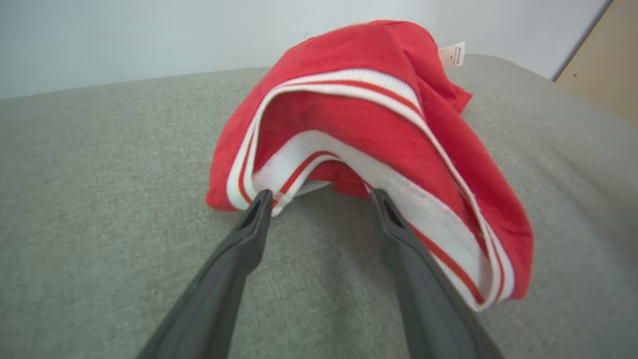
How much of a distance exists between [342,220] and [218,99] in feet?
0.534

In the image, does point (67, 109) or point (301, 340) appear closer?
point (301, 340)

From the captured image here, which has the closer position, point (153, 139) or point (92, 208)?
point (92, 208)

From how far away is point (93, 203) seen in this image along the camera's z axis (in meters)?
0.121

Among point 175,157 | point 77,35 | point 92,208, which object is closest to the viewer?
point 92,208

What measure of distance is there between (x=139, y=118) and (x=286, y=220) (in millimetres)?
145

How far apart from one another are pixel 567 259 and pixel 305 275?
0.597ft

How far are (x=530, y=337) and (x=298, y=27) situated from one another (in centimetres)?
51.7

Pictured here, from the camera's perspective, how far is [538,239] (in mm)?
160

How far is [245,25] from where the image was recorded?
0.398 meters

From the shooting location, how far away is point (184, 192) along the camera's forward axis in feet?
0.441

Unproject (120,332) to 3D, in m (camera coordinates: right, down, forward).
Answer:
(-0.077, 0.057, 0.088)

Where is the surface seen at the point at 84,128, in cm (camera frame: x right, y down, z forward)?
(-16.4, -4.2, 16.0)

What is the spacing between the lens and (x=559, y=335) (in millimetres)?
119

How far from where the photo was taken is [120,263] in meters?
0.104

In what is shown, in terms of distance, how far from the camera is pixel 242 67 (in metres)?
0.436

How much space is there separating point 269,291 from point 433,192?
0.083 m

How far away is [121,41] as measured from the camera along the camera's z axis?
331 mm

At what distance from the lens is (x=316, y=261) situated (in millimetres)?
122

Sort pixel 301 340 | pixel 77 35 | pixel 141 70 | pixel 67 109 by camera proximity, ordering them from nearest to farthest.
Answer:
pixel 301 340 → pixel 67 109 → pixel 77 35 → pixel 141 70

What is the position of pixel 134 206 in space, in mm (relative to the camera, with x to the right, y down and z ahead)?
(-97, 10, 124)

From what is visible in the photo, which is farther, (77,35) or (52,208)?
(77,35)

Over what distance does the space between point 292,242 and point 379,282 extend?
0.160 ft
